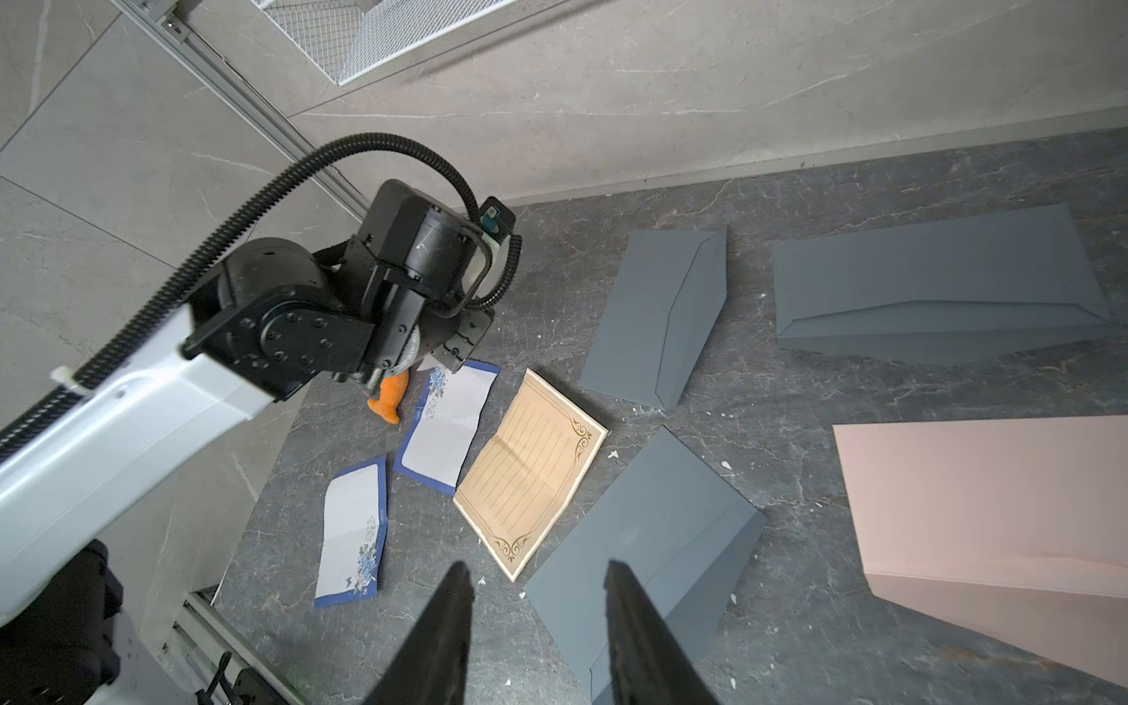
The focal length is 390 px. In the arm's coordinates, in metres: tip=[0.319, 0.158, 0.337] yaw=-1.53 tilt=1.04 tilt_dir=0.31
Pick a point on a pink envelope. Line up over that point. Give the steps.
Pink envelope: at (989, 507)
Going straight down, the gripper lands at: (698, 590)
Error right in the image ≈ 0.216 m
Error up in the image ≈ 0.051 m
Image right, in the arm's axes = (cos(yaw), sin(yaw)) = (cos(-1.53), sin(-1.53)) = (0.041, -0.999)
Image up, in the arm's axes = (-sin(yaw), cos(yaw)) = (0.999, 0.041)
Move = error right · image right + error up · image up = 0.216 · (0.041, -0.999) + 0.051 · (0.999, 0.041) = (0.060, -0.214) m
New position = tip + move = (0.319, 0.158) + (0.060, -0.214) = (0.379, -0.056) m
Length of the move = √(0.060² + (-0.214)²) = 0.222 m
Lined up already (within 0.02 m)? 0.222 ≥ 0.02, so no
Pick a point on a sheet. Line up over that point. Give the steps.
Sheet: at (514, 493)
Going straight down, the gripper lands at: (698, 590)
Error right in the image ≈ -0.189 m
Error up in the image ≈ 0.094 m
Image right, in the arm's axes = (cos(yaw), sin(yaw)) = (cos(-1.53), sin(-1.53)) = (0.041, -0.999)
Image up, in the arm's axes = (-sin(yaw), cos(yaw)) = (0.999, 0.041)
Move = error right · image right + error up · image up = -0.189 · (0.041, -0.999) + 0.094 · (0.999, 0.041) = (0.086, 0.193) m
New position = tip + move = (0.319, 0.158) + (0.086, 0.193) = (0.405, 0.351) m
Length of the move = √(0.086² + 0.193²) = 0.211 m
Lined up already (within 0.02 m)? 0.211 ≥ 0.02, so no
